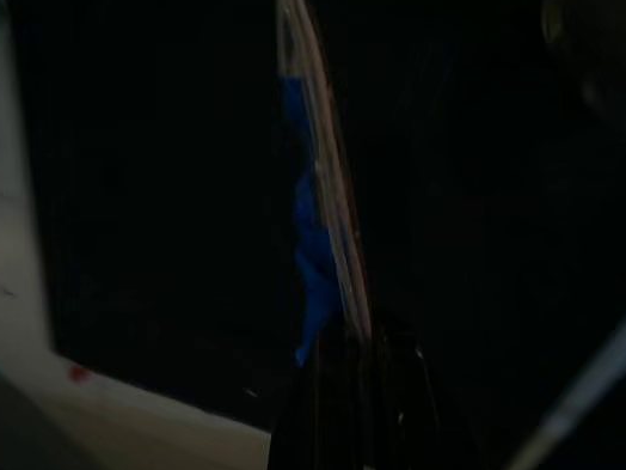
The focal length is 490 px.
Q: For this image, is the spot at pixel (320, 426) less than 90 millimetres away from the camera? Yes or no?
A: Yes.
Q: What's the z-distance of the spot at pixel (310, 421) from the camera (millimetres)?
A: About 75 millimetres.
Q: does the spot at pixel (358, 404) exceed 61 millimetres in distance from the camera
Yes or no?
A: Yes.
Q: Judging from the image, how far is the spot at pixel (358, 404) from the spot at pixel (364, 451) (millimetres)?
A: About 8 millimetres.
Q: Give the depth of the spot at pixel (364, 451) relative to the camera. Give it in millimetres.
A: About 77 millimetres.
